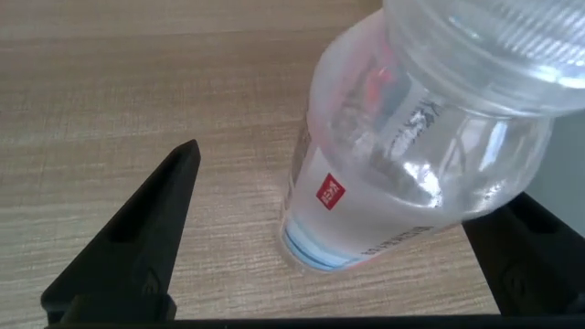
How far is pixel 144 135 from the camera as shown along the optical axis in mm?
211

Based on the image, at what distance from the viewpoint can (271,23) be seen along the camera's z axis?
27.8 centimetres

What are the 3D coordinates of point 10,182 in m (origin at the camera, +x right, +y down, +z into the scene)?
(-0.180, 0.014, 0.187)

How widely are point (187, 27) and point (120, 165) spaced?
0.14 metres

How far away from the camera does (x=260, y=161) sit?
210 millimetres

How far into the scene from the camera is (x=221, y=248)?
0.18m

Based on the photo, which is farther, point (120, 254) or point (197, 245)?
point (197, 245)

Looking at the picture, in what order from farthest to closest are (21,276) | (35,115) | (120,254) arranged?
1. (35,115)
2. (21,276)
3. (120,254)

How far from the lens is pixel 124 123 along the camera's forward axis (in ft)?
0.70

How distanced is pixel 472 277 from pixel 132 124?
256 millimetres

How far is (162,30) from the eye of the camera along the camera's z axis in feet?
0.86

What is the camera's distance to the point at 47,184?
0.19 meters

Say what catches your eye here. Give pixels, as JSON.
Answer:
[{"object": "clear bottle", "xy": [384, 174]}]

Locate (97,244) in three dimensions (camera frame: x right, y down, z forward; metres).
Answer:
(-0.046, 0.020, 0.069)

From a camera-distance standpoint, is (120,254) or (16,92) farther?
(16,92)

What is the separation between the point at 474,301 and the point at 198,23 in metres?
0.31

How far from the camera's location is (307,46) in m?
0.27

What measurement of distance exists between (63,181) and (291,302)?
16.6cm
